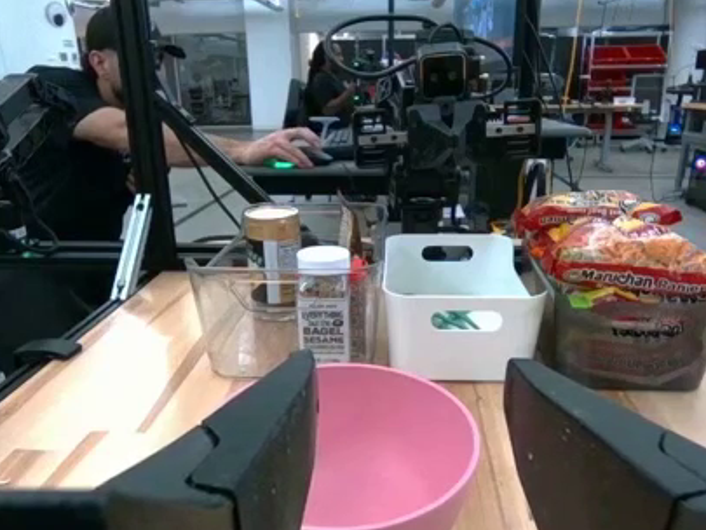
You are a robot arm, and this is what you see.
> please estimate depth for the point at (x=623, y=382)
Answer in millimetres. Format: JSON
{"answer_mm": 467}
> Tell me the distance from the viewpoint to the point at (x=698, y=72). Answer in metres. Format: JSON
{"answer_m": 4.778}
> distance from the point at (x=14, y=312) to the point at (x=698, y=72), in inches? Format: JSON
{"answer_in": 215.9}
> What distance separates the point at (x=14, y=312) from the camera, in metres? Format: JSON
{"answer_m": 0.843}
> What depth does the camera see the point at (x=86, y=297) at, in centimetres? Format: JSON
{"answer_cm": 85.5}
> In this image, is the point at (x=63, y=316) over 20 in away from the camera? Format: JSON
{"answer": true}
